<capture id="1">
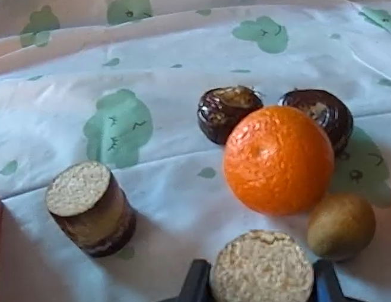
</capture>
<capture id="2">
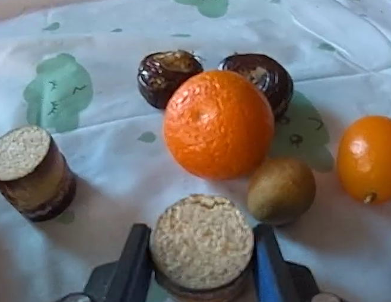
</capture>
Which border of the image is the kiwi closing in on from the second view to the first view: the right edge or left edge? Right edge
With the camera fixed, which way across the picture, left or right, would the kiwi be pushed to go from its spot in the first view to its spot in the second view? Left
